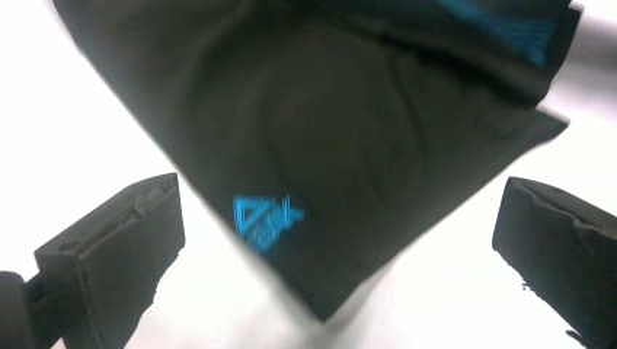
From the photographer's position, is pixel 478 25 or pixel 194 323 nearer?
pixel 194 323

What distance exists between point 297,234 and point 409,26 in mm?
188

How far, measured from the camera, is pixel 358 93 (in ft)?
0.669

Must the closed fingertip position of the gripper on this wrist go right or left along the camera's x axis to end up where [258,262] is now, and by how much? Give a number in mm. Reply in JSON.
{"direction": "left", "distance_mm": 33}

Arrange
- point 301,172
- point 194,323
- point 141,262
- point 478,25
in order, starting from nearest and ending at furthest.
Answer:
point 141,262 < point 194,323 < point 301,172 < point 478,25

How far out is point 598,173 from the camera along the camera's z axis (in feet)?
0.640

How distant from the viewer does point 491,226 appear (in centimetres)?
16.7

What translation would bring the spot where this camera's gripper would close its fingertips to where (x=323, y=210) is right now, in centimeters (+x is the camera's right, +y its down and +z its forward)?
(-0.2, 1.0, 4.1)

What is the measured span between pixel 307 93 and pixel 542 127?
0.522 ft

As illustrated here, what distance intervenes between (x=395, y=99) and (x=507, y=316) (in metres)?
0.134

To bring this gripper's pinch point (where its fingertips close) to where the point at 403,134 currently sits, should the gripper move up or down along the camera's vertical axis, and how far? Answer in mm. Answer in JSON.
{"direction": "up", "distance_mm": 32}

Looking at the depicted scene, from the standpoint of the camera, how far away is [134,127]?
7.06 inches

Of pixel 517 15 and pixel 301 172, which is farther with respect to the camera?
pixel 517 15

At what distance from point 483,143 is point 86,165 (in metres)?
0.227

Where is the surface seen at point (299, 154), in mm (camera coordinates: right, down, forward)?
(-5, -11, 173)

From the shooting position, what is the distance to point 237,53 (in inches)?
8.45

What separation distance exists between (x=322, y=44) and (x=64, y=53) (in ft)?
0.567

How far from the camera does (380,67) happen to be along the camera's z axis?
0.716 ft

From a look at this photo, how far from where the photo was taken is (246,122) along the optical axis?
182mm

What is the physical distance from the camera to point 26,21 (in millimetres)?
221

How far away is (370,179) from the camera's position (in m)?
0.170

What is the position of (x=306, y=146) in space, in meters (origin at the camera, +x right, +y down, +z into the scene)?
(-0.001, -0.016, 0.176)

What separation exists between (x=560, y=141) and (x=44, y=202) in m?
0.301

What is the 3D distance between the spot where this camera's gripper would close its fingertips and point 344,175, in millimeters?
56

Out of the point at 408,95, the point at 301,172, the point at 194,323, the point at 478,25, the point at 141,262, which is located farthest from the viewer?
the point at 478,25

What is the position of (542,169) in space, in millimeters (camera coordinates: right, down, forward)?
(143, -3, 192)

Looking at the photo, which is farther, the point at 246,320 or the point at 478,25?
the point at 478,25
